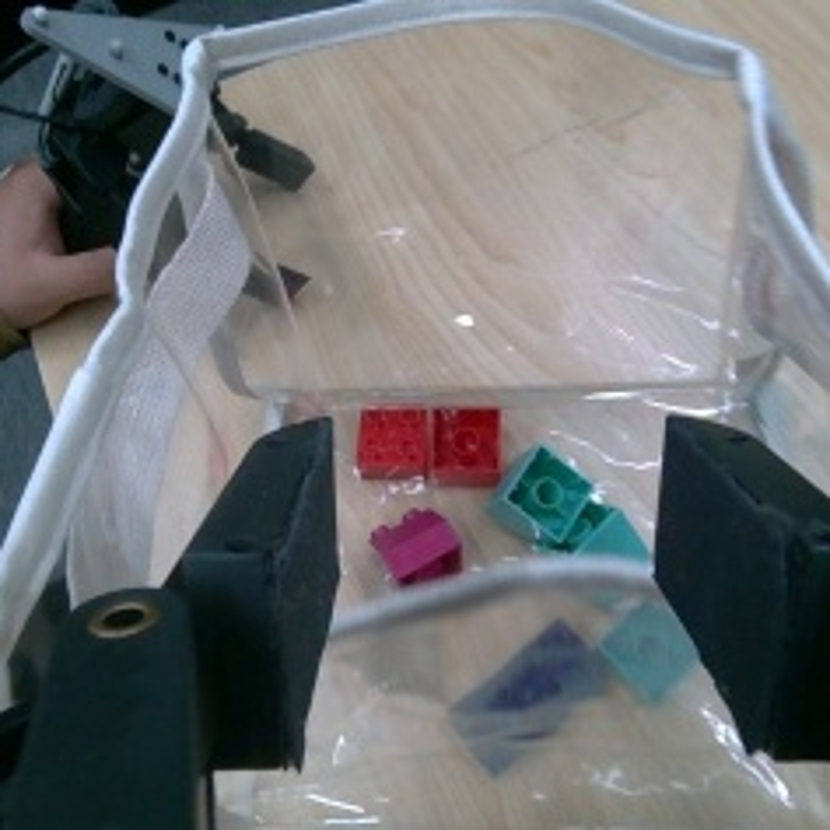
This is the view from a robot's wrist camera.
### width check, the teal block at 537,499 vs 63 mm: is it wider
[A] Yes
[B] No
[B]

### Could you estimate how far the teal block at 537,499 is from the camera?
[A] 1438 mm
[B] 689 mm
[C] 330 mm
[C]

